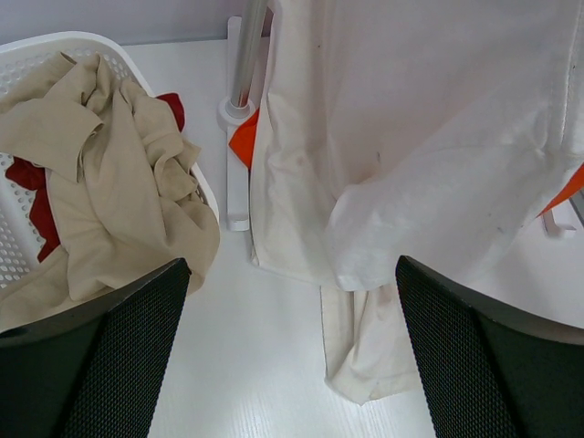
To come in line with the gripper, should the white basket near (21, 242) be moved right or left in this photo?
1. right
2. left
1
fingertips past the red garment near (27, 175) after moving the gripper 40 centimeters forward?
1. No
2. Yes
2
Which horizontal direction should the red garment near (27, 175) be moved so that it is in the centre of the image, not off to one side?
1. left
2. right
2
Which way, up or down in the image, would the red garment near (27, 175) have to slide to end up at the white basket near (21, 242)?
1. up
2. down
2
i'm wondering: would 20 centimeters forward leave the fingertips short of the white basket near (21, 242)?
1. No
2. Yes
1
